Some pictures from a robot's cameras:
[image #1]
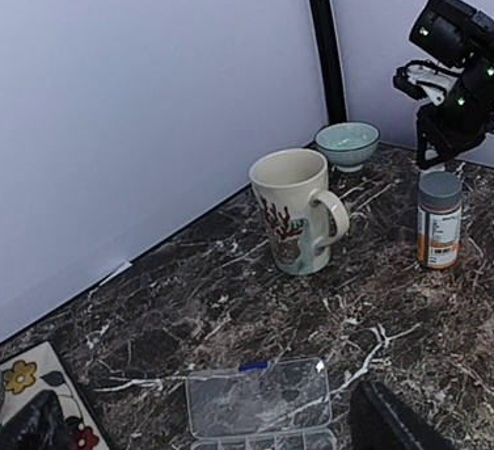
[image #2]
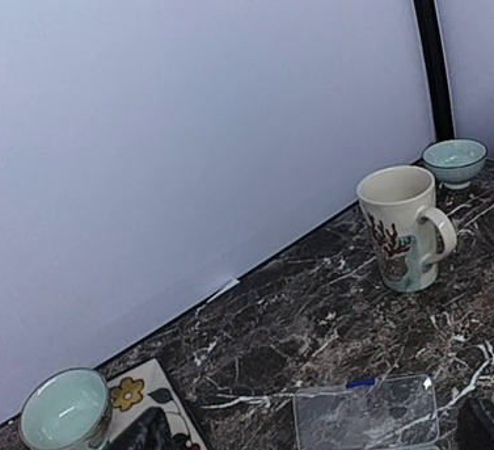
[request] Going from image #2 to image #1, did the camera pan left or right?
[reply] right
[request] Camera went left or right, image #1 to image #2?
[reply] left
